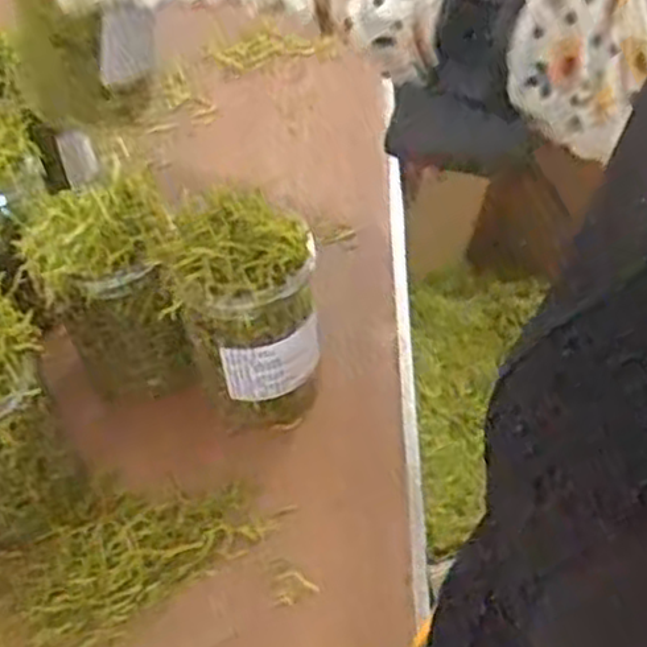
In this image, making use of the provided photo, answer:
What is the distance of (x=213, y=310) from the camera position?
533 millimetres

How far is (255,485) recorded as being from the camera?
0.584 metres

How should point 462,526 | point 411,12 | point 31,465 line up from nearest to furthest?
point 411,12
point 31,465
point 462,526

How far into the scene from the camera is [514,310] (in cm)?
136.0

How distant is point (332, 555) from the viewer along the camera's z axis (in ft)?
1.808

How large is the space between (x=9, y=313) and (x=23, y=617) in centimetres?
17.6

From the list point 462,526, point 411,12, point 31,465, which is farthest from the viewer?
point 462,526

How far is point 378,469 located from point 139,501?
0.153m

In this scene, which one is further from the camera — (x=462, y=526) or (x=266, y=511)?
(x=462, y=526)

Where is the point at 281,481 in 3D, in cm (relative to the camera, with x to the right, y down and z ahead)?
(-2.7, 10.1, 58.7)

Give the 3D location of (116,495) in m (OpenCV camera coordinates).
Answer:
(-0.131, 0.110, 0.583)

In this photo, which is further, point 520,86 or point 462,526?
point 462,526

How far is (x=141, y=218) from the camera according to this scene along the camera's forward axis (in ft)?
1.851

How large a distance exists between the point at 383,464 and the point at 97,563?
189 mm

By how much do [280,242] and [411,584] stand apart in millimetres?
211

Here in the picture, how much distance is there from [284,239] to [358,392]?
0.456 ft

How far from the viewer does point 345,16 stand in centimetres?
47.3

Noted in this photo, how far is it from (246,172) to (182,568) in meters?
0.351

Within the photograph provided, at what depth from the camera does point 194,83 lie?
2.765 ft

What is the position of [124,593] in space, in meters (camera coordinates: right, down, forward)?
(-0.116, 0.158, 0.531)

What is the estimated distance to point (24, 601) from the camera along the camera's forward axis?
0.535 m

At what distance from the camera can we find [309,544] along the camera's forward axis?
1.824 feet
